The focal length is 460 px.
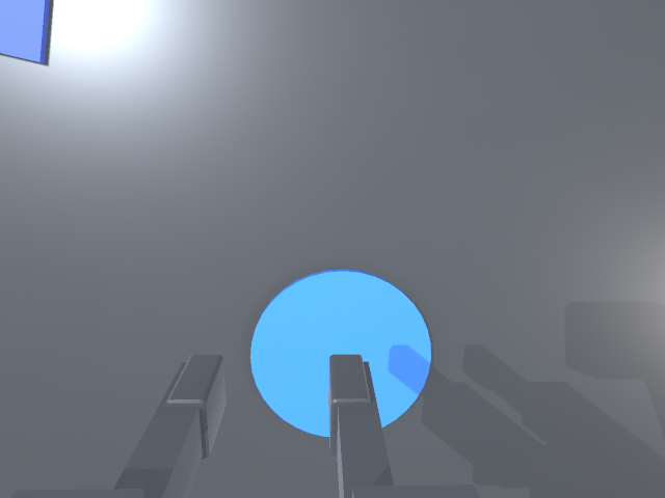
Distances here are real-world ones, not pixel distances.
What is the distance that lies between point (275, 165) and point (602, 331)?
193 mm

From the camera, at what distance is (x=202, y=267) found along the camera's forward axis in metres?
0.234

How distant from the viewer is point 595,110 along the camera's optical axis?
22.1cm

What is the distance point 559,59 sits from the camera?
0.216 metres

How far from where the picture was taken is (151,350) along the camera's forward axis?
0.797 feet

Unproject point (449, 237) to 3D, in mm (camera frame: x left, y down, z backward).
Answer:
(-59, -6, -234)

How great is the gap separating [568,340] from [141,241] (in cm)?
22.9

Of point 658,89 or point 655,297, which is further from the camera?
point 655,297

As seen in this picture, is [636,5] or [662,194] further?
[662,194]

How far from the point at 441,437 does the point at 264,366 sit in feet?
0.353

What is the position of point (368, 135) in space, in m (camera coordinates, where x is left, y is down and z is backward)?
(-0.017, -0.055, -0.221)

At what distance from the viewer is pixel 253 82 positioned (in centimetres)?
21.5

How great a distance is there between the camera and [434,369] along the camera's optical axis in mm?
250

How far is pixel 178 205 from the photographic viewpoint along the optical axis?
0.743 feet

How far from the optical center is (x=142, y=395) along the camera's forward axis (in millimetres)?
249

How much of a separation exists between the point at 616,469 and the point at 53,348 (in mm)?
321
